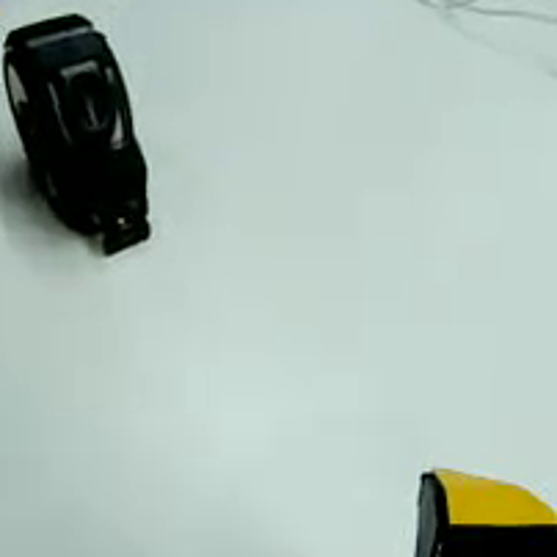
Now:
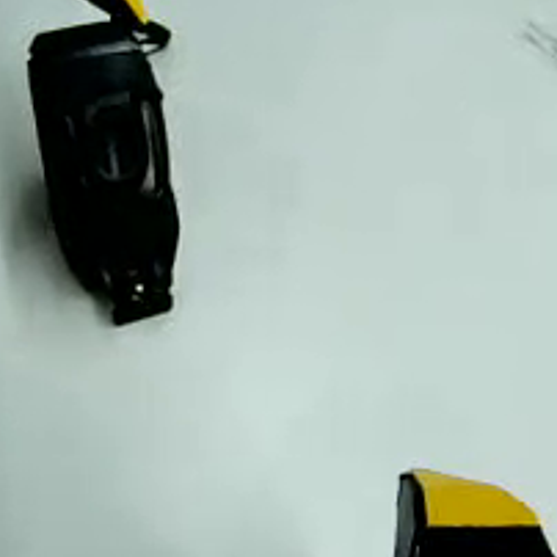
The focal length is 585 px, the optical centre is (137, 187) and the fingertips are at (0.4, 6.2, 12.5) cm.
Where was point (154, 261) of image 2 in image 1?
[130, 198]
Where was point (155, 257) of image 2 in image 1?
[130, 195]
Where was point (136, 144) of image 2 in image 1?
[106, 101]
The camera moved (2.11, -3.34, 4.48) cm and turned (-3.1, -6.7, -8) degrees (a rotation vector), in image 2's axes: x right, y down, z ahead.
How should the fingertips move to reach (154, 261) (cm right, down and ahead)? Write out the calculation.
In image 1: (130, 198)
Lens distortion: small
With the camera's turn undone = (130, 198) rotated by (3.1, 6.7, 8) degrees = (199, 170)
Parallax in y = 170 - 261 = -91 px
Pixels from centre = 170 - 187 = -17 px
Depth = (focal length · move down - pixels from centre · move ahead) / parallax = (585 · (-3.34) - (-17) · 4.48) / (-91) = (-1953.9 - (-76.16)) / (-91) = -1877.74 / (-91) = 20.6 cm
Right of the camera = (x - centre x) · depth / focal length = (154 - 137) · 20.6 / 585 = 0.6 cm
Down from the camera = (y - centre y) · depth / focal length = (261 - 187) · 20.6 / 585 = 2.6 cm
Offset = (right, down, depth) - fingertips = (0.6, 2.6, 20.6) - (0.4, 6.2, 12.5) = (0.2, -3.6, 8.1) cm
If I closed now, would that point be between the fingertips? no
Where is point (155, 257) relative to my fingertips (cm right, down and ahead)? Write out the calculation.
In image 1: (130, 195)
Lens distortion: small
With the camera's turn undone = (130, 195) rotated by (3.1, 6.7, 8) degrees = (200, 167)
Parallax in y = 167 - 257 = -90 px
Pixels from centre = 167 - 187 = -20 px
Depth = (focal length · move down - pixels from centre · move ahead) / parallax = (585 · (-3.34) - (-20) · 4.48) / (-90) = (-1953.9 - (-89.6)) / (-90) = -1864.3 / (-90) = 20.7 cm
Right of the camera = (x - centre x) · depth / focal length = (155 - 137) · 20.7 / 585 = 0.6 cm
Down from the camera = (y - centre y) · depth / focal length = (257 - 187) · 20.7 / 585 = 2.5 cm
Offset = (right, down, depth) - fingertips = (0.6, 2.5, 20.7) - (0.4, 6.2, 12.5) = (0.2, -3.7, 8.2) cm
If I closed now, would that point be between the fingertips? no
